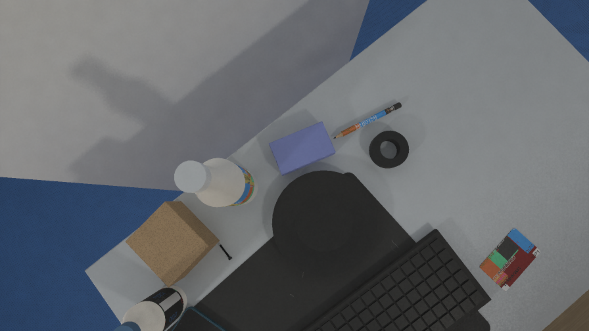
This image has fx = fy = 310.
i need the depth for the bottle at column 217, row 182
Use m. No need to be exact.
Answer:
0.33
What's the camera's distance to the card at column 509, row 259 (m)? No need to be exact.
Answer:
0.49
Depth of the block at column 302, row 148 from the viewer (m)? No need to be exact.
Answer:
0.50
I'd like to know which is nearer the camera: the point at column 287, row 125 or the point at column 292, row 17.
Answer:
point at column 287, row 125
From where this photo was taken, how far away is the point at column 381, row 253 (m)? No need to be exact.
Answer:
0.50
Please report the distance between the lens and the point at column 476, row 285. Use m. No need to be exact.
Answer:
0.48
